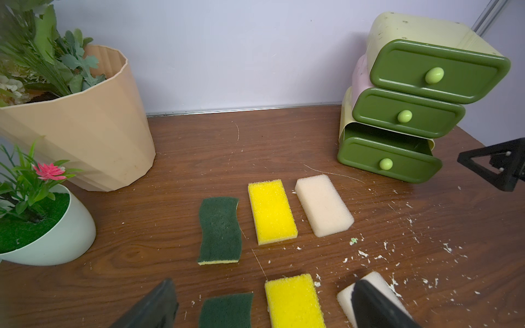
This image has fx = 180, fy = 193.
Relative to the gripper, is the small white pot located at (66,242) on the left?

yep

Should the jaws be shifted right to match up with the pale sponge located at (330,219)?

yep

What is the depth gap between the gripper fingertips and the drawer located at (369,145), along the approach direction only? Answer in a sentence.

The drawer located at (369,145) lies ahead of the gripper tips, along the gripper axis, by 320 millimeters.

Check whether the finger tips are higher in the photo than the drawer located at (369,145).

Nope.

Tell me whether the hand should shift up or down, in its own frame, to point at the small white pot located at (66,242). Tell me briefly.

It's down.

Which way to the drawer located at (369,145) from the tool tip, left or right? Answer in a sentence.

From the hand's current position, the drawer located at (369,145) is to the right.

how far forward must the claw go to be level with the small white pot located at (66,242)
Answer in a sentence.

Along where the gripper points, the separation between its tips and the small white pot located at (66,242) is 126 millimeters.

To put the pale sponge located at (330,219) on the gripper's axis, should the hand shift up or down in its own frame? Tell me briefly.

The gripper should go down.

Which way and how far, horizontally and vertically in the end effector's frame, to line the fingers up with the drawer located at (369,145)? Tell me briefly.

The gripper should go 231 millimeters right and 33 millimeters down.

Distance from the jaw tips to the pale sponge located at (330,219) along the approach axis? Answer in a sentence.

The forward offset of the pale sponge located at (330,219) from the gripper's fingertips along the tool axis is 202 millimeters.

